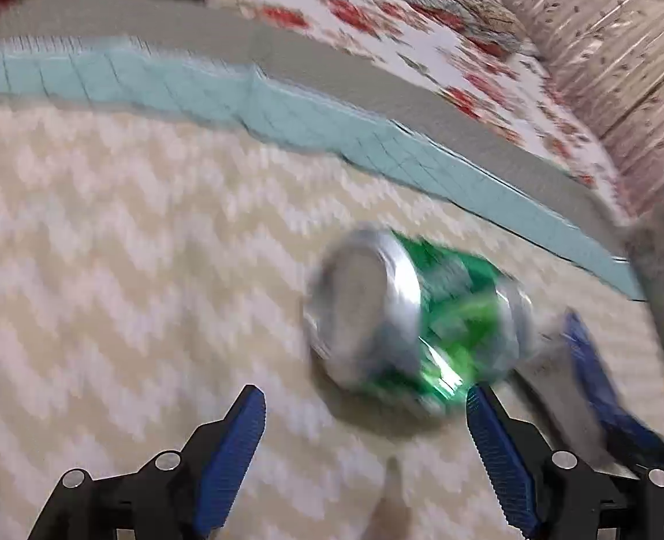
Prompt: Depth reading at the surface at (657, 189) (centimetres)? Just the number.
Response: 91.1

Prompt: Let me know the depth of the surface at (438, 252). Answer in centimetres. Just the number.
Response: 16.3

Prompt: The surface at (228, 474) is how far from the camera (centimetres)? Just the number.
Response: 7.6

